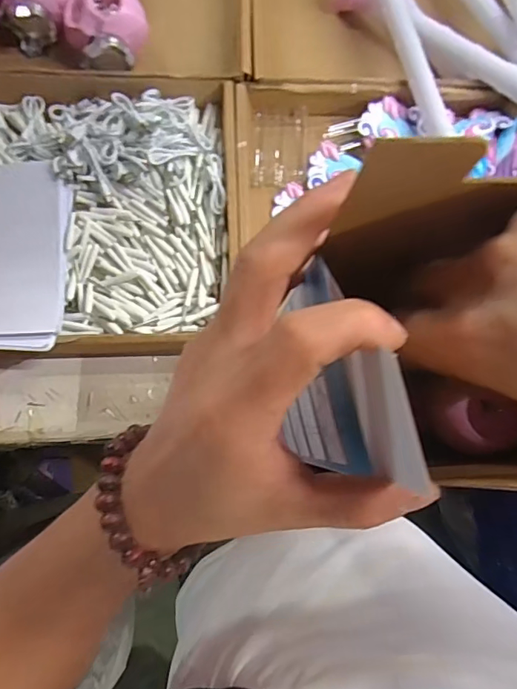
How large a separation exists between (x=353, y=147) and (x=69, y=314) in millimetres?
434

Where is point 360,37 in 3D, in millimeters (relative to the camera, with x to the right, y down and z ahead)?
(151, -448, 749)

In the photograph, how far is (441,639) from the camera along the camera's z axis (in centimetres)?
23.4

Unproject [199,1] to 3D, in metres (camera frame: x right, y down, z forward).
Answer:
(-0.082, -0.484, 0.734)

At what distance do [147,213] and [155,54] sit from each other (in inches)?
9.75

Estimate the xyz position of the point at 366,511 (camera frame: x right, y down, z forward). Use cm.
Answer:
(3.7, 5.8, 16.1)

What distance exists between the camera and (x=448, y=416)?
9.64 inches

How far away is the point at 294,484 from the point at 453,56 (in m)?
0.724

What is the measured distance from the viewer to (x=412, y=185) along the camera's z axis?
5.66 inches

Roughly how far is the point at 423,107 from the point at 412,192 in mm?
587

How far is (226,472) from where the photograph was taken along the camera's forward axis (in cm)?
15.8

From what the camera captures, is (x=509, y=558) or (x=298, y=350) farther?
(x=509, y=558)

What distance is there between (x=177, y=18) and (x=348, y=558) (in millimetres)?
748

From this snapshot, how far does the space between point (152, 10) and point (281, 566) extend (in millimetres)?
757

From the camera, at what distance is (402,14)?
64.9cm

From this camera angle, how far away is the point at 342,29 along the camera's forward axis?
75.1 cm

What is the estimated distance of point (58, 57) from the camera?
70.0 centimetres

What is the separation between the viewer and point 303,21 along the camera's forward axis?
2.443ft

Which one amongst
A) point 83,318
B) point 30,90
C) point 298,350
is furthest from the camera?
point 30,90

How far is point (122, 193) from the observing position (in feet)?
2.080

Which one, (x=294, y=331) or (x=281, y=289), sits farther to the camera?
(x=281, y=289)

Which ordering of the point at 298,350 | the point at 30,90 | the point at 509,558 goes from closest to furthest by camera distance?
1. the point at 298,350
2. the point at 30,90
3. the point at 509,558

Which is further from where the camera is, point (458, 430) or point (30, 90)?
point (30, 90)
